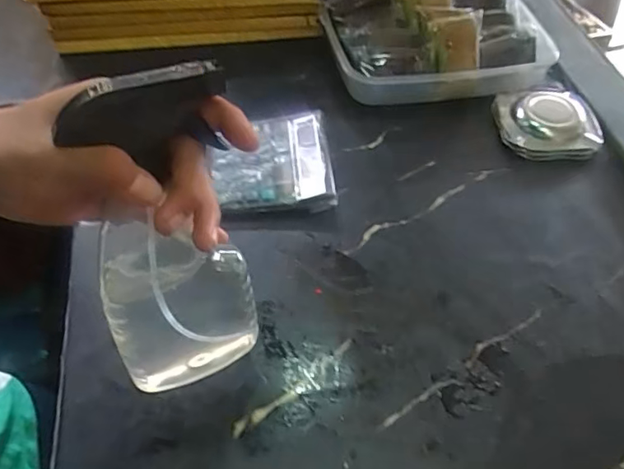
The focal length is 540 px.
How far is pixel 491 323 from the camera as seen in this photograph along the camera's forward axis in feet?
1.562

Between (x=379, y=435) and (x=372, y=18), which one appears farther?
(x=372, y=18)

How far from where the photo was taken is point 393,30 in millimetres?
661

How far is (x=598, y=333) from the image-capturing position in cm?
48.0

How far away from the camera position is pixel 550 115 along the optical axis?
24.47 inches

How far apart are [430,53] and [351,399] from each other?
16.33 inches

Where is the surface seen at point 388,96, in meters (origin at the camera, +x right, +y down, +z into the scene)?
(0.093, -0.165, 0.647)

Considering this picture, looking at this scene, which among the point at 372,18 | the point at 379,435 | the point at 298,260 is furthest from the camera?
the point at 372,18

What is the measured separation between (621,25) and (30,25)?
2483 mm

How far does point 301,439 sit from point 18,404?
31.9 centimetres

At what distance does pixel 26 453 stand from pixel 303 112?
446mm

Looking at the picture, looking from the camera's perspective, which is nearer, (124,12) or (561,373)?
(561,373)

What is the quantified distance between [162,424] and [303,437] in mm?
108

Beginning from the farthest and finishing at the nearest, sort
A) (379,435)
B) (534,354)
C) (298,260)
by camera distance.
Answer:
(298,260) > (534,354) > (379,435)

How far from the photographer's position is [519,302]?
491 millimetres

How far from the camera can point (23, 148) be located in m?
0.276

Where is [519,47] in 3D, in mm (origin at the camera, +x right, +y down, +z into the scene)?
(253, -227, 653)

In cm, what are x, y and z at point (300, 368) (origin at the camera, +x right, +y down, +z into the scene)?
(-0.9, 11.1, 45.3)

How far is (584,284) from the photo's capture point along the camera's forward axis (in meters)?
0.509

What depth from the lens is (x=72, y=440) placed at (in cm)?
41.0

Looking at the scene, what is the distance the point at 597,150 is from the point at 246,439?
0.491 metres

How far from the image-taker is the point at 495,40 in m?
0.658

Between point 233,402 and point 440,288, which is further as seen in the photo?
point 440,288
